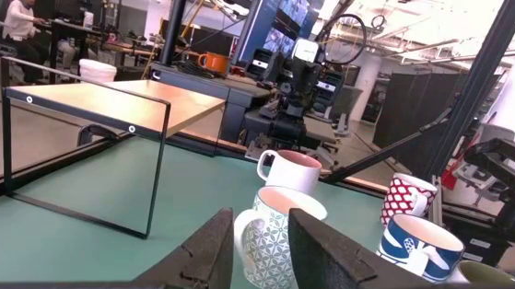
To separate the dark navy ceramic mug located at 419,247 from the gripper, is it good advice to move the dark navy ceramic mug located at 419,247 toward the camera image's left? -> No.
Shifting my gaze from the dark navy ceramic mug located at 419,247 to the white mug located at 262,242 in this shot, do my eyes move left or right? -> Left.
